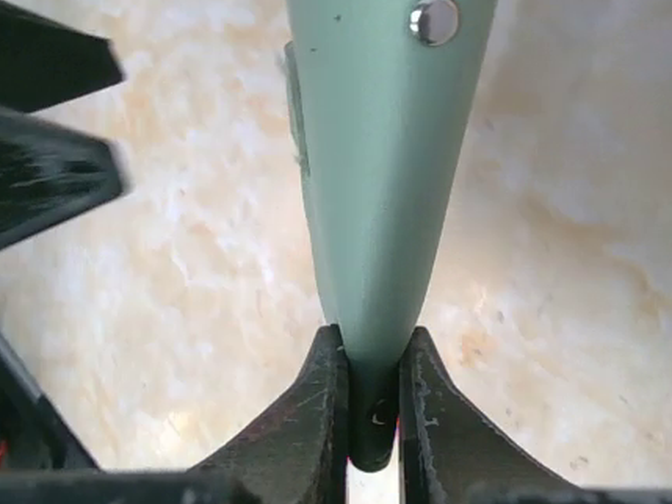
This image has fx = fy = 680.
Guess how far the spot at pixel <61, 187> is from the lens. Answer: Roughly 5.3 inches.
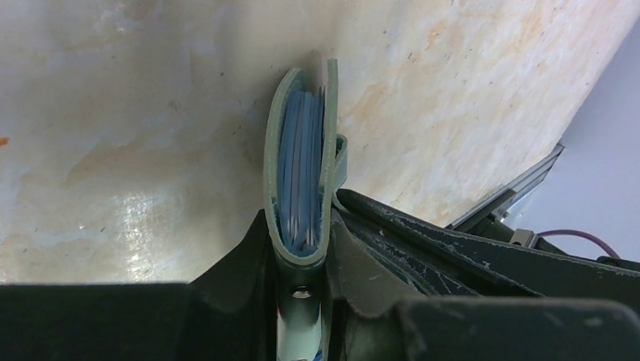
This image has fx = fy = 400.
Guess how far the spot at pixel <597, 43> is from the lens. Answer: Roughly 17.9 inches.
